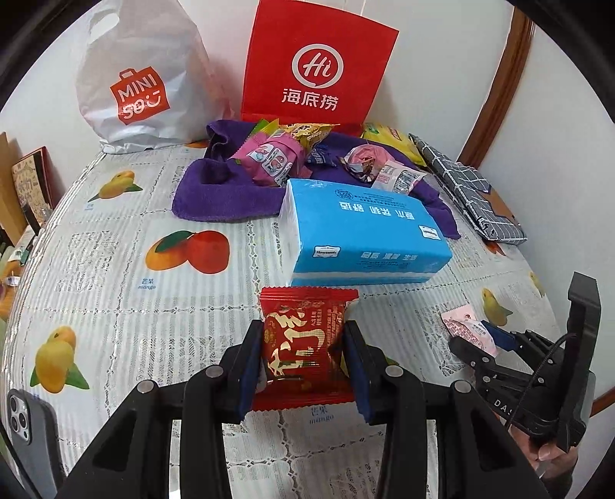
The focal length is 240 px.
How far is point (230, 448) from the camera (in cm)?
11.1
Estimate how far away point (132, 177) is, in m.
0.250
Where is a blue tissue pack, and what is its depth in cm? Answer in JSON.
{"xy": [361, 230], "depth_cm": 17.7}
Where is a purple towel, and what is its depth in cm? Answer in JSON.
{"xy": [215, 195], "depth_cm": 20.8}
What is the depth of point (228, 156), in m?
0.306
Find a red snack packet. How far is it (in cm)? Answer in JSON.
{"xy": [303, 338], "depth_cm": 10.3}
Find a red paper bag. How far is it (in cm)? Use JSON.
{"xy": [315, 73], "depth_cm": 28.6}
